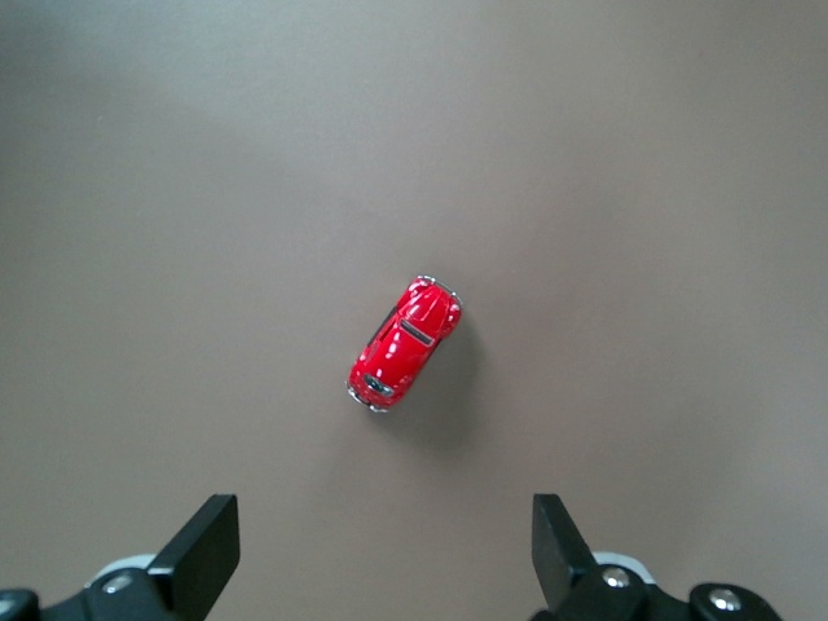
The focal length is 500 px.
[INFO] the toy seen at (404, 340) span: 10.8 cm
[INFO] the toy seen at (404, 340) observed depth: 36.6 cm
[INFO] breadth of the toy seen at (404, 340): 4.3 cm
